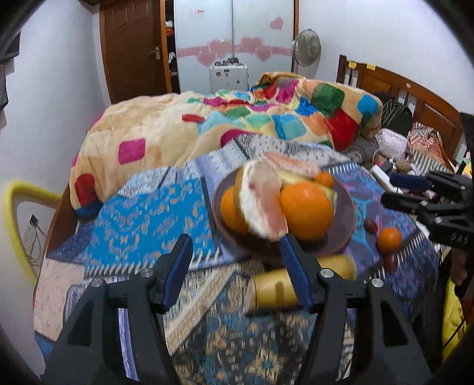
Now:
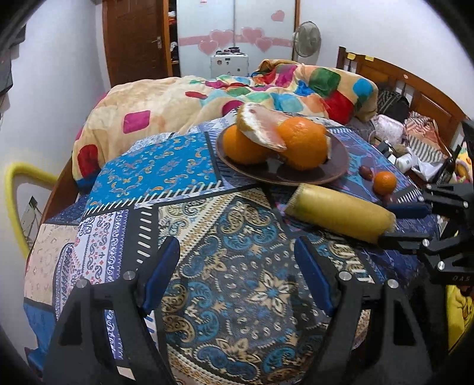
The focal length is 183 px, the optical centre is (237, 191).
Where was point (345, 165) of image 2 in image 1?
[351, 225]
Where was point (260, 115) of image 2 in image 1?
[260, 186]
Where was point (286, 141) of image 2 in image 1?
[287, 217]
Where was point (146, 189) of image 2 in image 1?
[144, 254]
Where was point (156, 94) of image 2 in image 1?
[152, 117]
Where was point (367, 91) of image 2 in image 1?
[372, 109]
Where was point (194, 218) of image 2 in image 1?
[194, 294]
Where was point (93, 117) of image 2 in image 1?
[88, 143]
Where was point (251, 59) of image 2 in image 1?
[251, 70]
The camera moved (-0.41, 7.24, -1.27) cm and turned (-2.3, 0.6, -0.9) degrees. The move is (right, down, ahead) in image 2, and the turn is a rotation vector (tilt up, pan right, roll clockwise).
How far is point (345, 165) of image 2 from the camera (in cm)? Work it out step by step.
In image 1: (351, 225)
Lens distortion: too large to triangulate
Estimated depth ≈ 20.6 cm
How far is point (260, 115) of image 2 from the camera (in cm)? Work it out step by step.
In image 1: (260, 186)
Lens distortion: too large to triangulate
Estimated depth ≈ 18.2 cm
